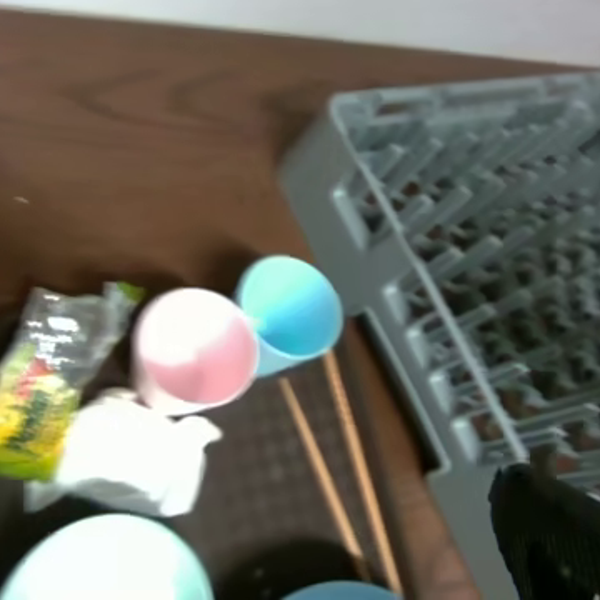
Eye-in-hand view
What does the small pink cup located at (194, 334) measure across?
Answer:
77 mm
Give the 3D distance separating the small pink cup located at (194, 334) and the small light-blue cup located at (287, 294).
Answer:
83 mm
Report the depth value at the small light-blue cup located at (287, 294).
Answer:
405 mm
